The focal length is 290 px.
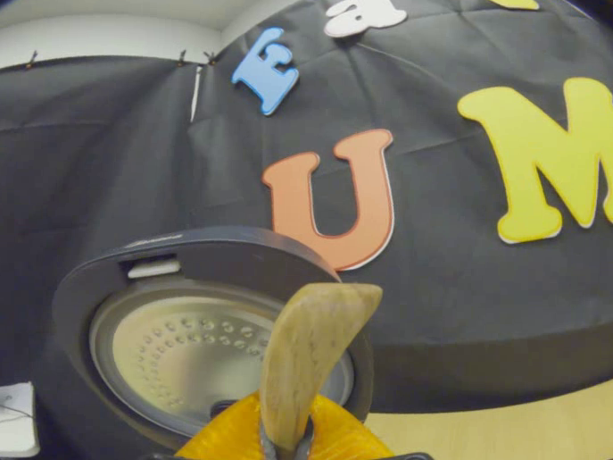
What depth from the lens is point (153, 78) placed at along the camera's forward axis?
2.676 feet

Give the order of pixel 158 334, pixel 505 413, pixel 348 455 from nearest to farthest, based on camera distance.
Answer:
pixel 348 455 → pixel 158 334 → pixel 505 413

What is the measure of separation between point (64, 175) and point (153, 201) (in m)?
0.327

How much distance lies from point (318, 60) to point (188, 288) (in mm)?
812

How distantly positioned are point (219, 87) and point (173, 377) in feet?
3.613

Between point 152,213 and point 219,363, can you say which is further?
point 152,213

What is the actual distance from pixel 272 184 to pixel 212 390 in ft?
2.070

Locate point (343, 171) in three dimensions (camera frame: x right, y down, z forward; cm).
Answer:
(8.0, -14.7, 62.4)

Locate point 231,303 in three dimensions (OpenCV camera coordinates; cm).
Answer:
(-3.7, 4.0, 13.8)

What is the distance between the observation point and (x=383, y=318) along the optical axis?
1.733ft

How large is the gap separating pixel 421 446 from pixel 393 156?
593 millimetres

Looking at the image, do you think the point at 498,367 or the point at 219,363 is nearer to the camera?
the point at 219,363

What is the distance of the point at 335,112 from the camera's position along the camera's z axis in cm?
65.4

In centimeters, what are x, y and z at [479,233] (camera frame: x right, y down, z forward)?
(29.9, -0.7, 44.7)

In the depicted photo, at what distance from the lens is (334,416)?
3.77 inches

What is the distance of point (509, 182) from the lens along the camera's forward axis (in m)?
0.417

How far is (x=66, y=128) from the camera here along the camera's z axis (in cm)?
67.1

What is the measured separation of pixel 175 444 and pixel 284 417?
0.538ft

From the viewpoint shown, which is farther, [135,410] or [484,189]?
[484,189]

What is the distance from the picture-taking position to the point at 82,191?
2.212ft

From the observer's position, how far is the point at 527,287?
380 mm

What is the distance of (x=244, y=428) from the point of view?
0.084m

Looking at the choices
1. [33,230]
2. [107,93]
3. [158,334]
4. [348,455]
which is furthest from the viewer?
[107,93]
